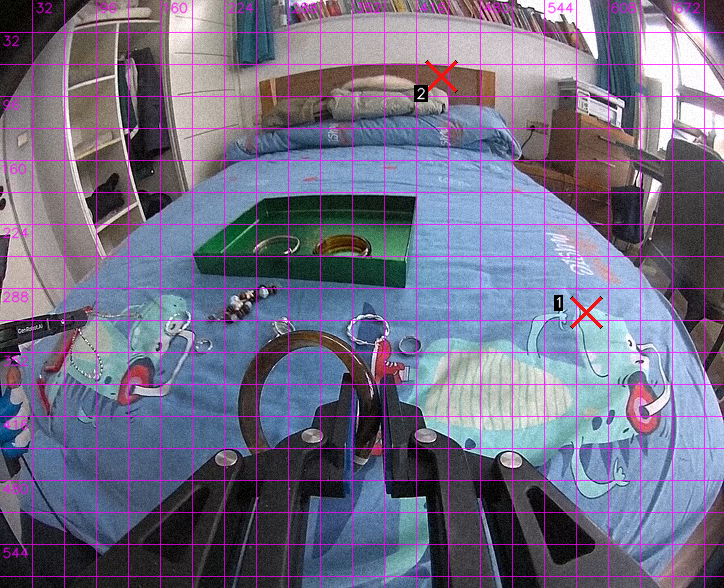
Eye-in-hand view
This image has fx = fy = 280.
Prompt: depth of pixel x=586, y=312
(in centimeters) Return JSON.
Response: {"estimate_cm": 25}

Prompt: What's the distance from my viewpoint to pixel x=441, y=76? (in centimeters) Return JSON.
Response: {"estimate_cm": 124}

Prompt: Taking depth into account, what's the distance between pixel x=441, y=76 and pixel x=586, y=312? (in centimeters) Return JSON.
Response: {"estimate_cm": 176}

